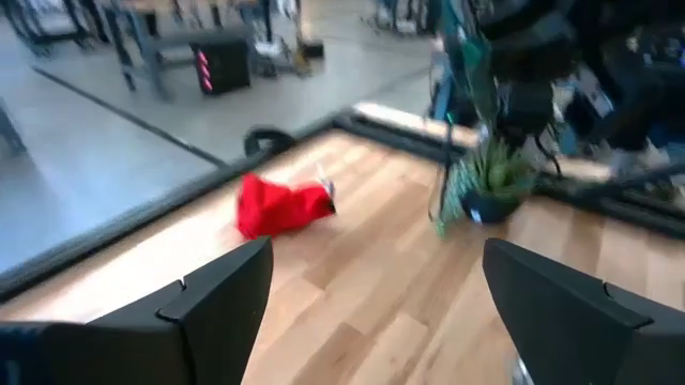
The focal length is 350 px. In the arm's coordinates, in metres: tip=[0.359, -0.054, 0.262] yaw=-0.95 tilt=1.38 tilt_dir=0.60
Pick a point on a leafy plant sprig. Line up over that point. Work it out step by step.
Leafy plant sprig: at (487, 183)
Spot straight below the gripper: below the image
Error right in the image ≈ 0.211 m
Error up in the image ≈ 0.352 m
Image right, in the arm's axes = (cos(yaw), sin(yaw)) = (cos(-0.95), sin(-0.95)) = (0.582, -0.813)
Image up, in the arm's axes = (-sin(yaw), cos(yaw)) = (0.813, 0.582)
Move = error right × image right + error up × image up = 0.211 × (0.582, -0.813) + 0.352 × (0.813, 0.582) = (0.409, 0.033) m
Goal = tip + move = (0.359, -0.054) + (0.409, 0.033) = (0.768, -0.021) m
Length of the move = √(0.409² + 0.033²) = 0.410 m
Already lined up (within 0.02 m)? 0.410 ≥ 0.02, so no
